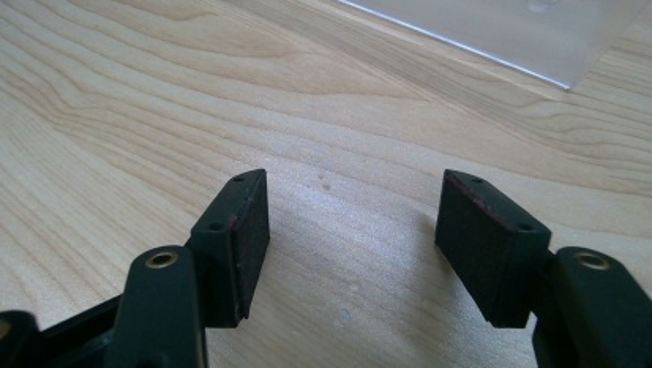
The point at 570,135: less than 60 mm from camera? no
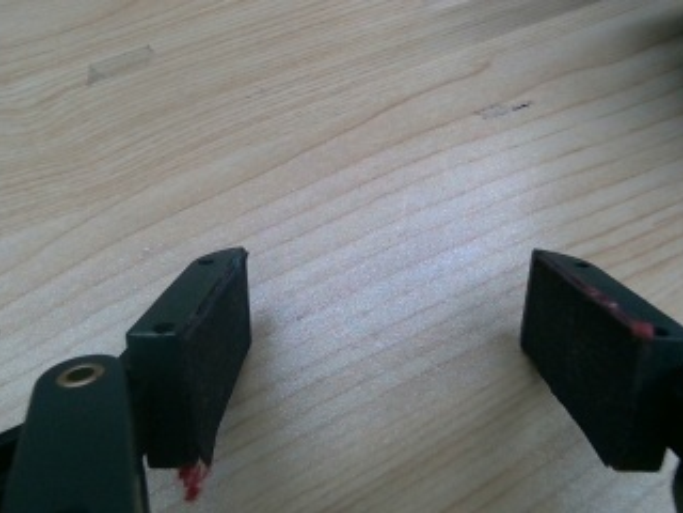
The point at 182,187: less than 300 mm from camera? yes
